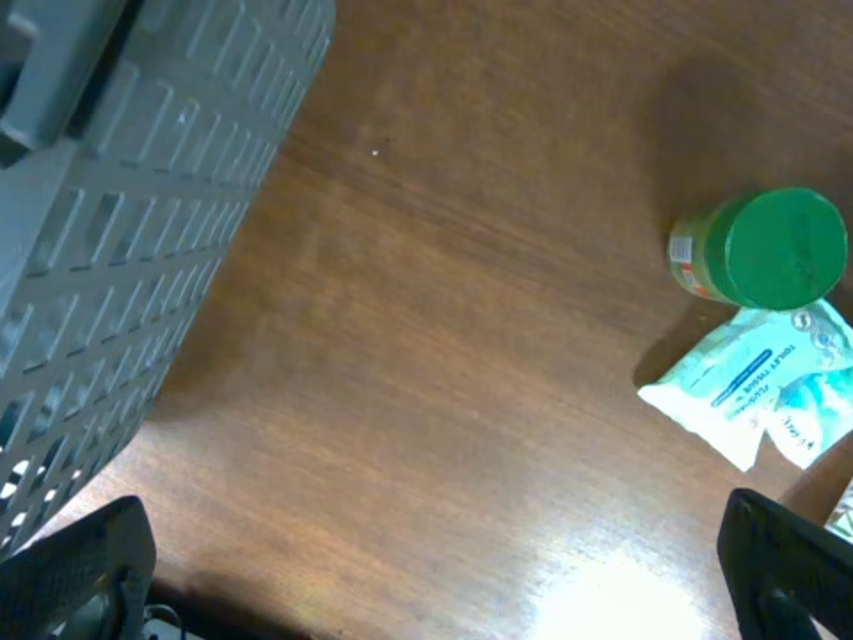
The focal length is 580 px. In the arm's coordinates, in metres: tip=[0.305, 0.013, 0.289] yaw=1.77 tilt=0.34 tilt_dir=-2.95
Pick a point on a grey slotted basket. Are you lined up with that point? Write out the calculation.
Grey slotted basket: at (96, 228)
Where the gripper would land: (439, 321)
Gap right in the picture ≈ -0.109 m
Gap up in the picture ≈ 0.052 m
Picture right, in the arm's axes = (cos(yaw), sin(yaw)) = (cos(1.77), sin(1.77)) = (-0.198, 0.980)
Picture up, in the arm's axes = (-sin(yaw), cos(yaw)) = (-0.980, -0.198)
Move = gap right × picture right + gap up × picture up = -0.109 × (-0.198, 0.980) + 0.052 × (-0.980, -0.198) = (-0.029, -0.117) m
New position = tip + move = (0.305, 0.013) + (-0.029, -0.117) = (0.276, -0.104) m
Distance to move = √((-0.029)² + (-0.117)²) = 0.121 m
Lined up (within 0.02 m)? 0.121 ≥ 0.02, so no
